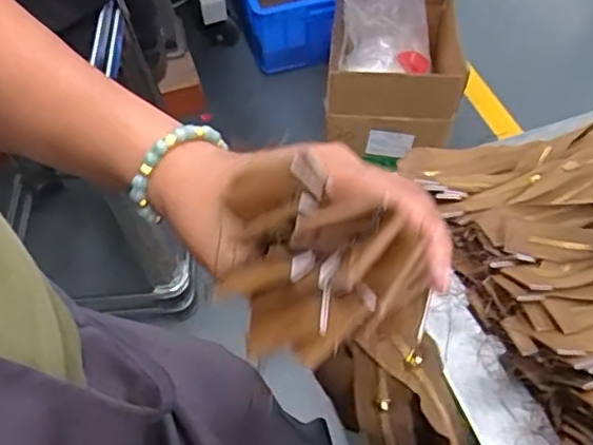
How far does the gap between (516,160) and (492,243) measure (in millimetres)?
136

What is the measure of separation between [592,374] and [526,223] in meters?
0.148

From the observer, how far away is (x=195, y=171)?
304 millimetres

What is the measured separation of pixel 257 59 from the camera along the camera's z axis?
1.638m

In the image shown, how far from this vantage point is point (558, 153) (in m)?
0.646

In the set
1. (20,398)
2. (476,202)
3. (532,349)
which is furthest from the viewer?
(476,202)

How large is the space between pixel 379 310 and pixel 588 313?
0.364 metres

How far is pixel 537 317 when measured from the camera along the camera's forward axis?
51.0 centimetres

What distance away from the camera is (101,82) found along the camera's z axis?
13.41 inches

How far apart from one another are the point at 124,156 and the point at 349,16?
3.502ft

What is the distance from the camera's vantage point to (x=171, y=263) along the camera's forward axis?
111.4 centimetres

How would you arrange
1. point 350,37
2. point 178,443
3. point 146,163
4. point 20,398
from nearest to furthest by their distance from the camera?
point 20,398, point 146,163, point 178,443, point 350,37

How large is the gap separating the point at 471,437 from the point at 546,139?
33.0 centimetres

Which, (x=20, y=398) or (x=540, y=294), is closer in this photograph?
(x=20, y=398)

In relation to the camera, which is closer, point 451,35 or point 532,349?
point 532,349

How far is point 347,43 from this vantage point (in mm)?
1290

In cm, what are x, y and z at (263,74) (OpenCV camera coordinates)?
(-8.5, -38.5, 165.6)

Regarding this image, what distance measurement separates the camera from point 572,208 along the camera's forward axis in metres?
0.580

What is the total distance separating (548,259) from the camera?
565 millimetres

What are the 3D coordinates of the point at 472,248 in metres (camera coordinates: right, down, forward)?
(0.158, 0.023, 0.578)

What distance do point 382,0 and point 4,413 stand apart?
1.182m

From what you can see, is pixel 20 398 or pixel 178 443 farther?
pixel 178 443

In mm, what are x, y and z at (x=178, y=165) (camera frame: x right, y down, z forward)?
(-57, -28, 306)
